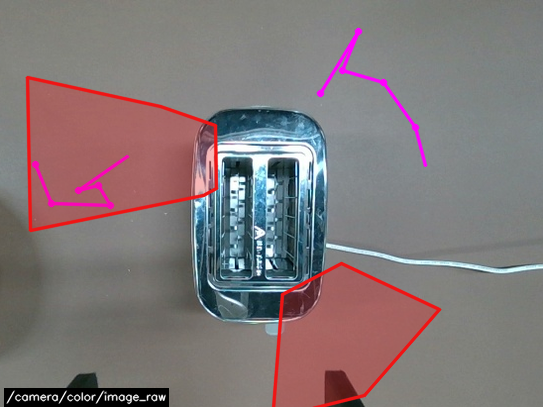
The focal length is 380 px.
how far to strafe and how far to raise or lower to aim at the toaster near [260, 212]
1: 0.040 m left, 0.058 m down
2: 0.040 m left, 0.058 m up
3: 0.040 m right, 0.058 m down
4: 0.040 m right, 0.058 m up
4
